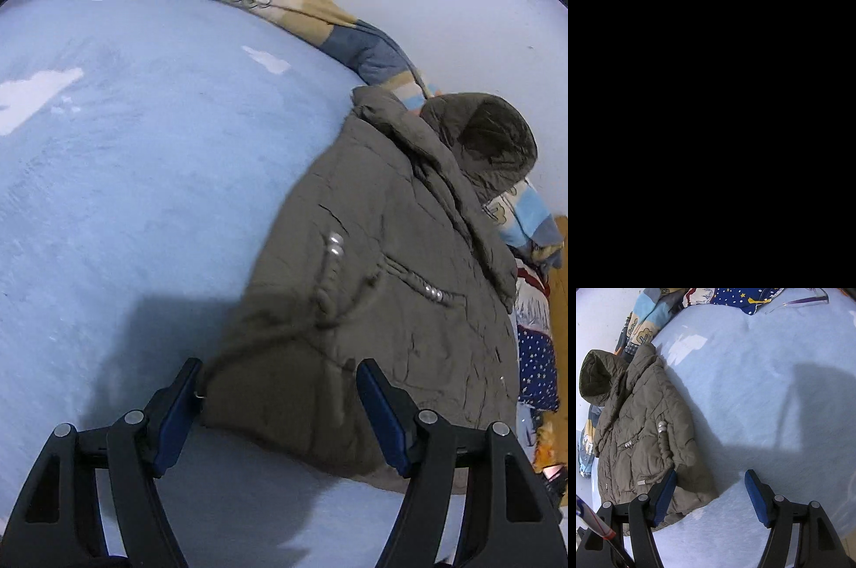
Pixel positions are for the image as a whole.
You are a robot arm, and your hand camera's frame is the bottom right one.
far object the jacket at (643, 434) vs the spot at (615, 421): the spot at (615, 421)
est. distance the spot at (615, 421) to the spot at (702, 373): 0.313m
Euclidean the spot at (771, 428)–the jacket at (643, 434): 0.166m
estimated 3D distance, the spot at (756, 463) to the spot at (678, 452): 0.078m
distance from camera to the spot at (634, 461): 0.168m
farther one between the spot at (678, 452) and the spot at (754, 486): the spot at (678, 452)
